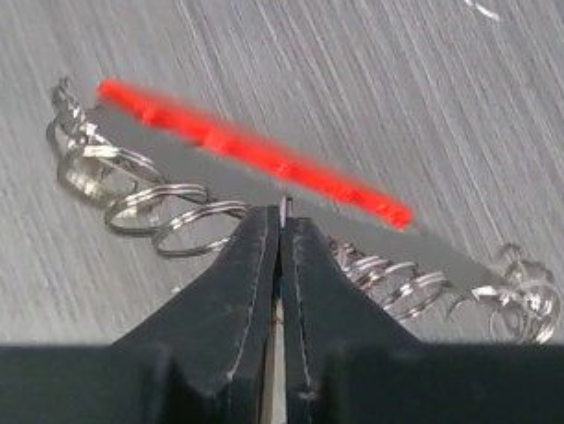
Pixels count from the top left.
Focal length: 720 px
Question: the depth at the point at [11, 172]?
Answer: 33.3 cm

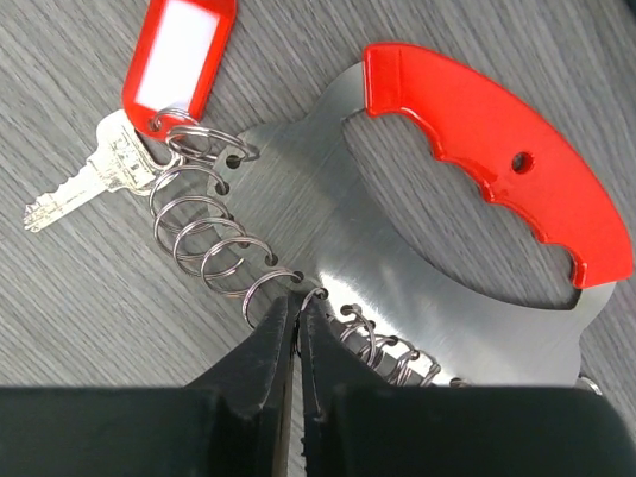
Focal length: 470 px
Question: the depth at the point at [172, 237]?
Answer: 14.2 cm

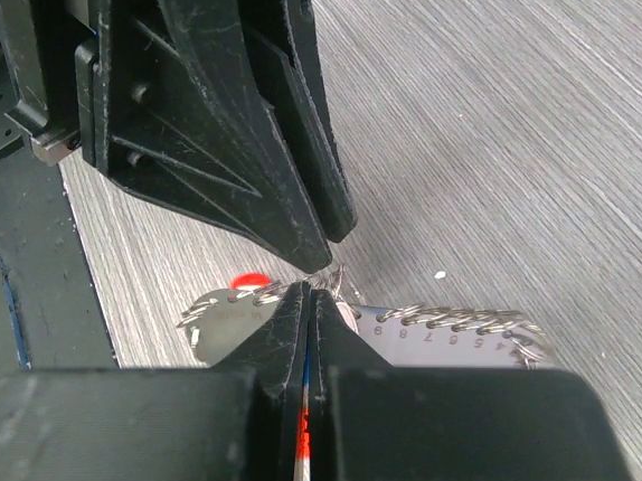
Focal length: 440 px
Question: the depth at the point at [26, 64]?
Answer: 11.0 cm

